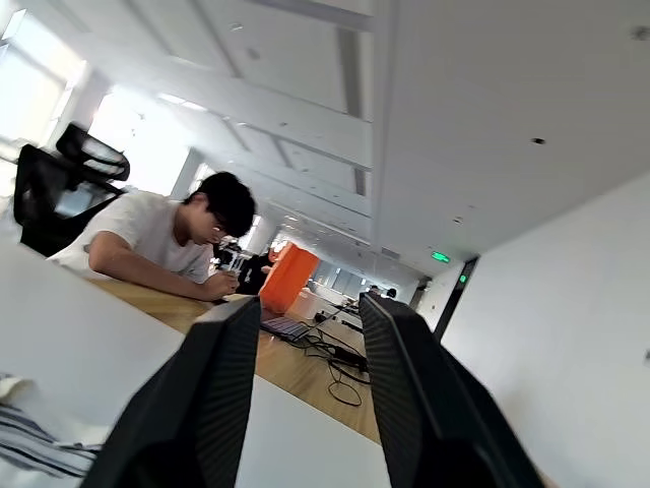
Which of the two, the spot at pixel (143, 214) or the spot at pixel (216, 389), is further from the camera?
The spot at pixel (143, 214).
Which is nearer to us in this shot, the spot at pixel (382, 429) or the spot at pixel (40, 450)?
The spot at pixel (382, 429).
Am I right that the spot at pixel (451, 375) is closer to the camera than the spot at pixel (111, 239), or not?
Yes.
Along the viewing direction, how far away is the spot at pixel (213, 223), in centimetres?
Approximately 93.6 cm.
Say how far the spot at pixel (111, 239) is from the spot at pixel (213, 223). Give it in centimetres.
Approximately 26.3 cm.
